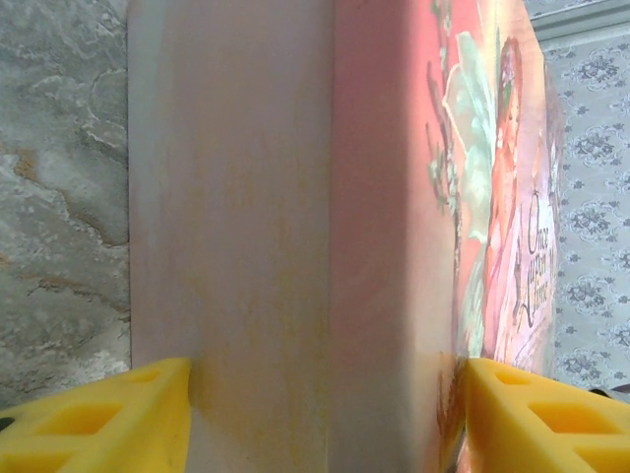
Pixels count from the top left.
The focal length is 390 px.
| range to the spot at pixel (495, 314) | 11.2 centimeters. |
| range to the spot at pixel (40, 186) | 9.1 centimeters. |
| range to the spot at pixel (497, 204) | 10.9 centimeters. |
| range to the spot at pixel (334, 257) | 6.9 centimeters. |
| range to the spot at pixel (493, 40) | 10.0 centimeters. |
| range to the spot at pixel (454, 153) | 7.9 centimeters. |
